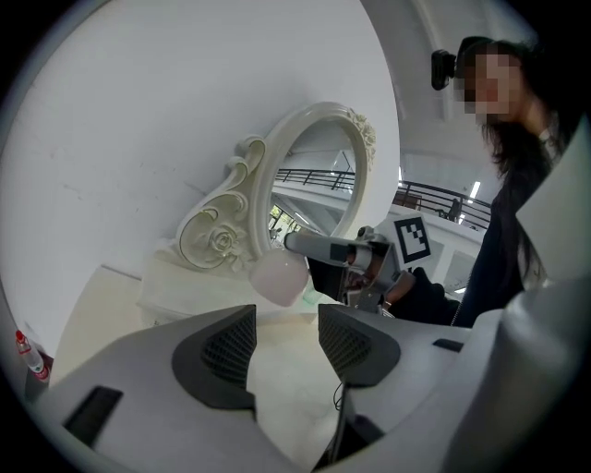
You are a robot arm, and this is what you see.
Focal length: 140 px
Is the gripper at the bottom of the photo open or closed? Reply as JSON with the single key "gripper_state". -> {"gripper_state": "open"}
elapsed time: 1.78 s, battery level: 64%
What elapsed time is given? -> 1.78 s
So is pixel (365, 200) further from the camera than 10 inches, would you say? -> Yes
How far into the scene is the pale pink container seen at (279, 278), counting from the camera? Use inches. -> The pale pink container seen at (279, 278) appears at a camera distance of 6.4 inches.
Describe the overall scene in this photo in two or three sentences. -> A fisheye view looks past a gripper's dark ridged fingertips toward a white dressing table with an ornate oval mirror against a white wall. A rounded pale pink object is in front of the mirror, next to another device bearing a black-and-white square marker. A person with long dark hair and dark clothing, wearing a head-mounted device, is on the right, and a bottle with a red cap is at the far left.
Checking: how far is the pale pink container seen at (279, 278) from pixel (253, 149)? Use inches. -> Between the pale pink container seen at (279, 278) and pixel (253, 149), the distance is 10.2 inches.
I'd like to know the distance between pixel (288, 126) and pixel (404, 145). Use inches. -> As the crow flies, pixel (288, 126) to pixel (404, 145) is 205.1 inches.
